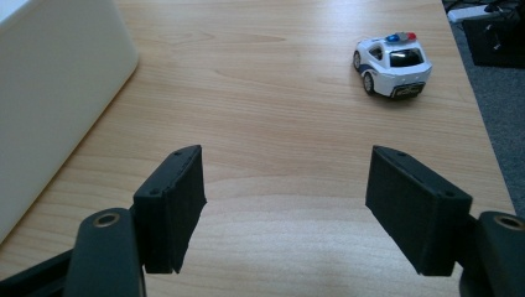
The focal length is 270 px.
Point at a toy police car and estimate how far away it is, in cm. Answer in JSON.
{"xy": [393, 64], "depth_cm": 18.6}
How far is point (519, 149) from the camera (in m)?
0.853
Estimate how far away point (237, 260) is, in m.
0.149
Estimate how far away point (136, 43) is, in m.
0.275
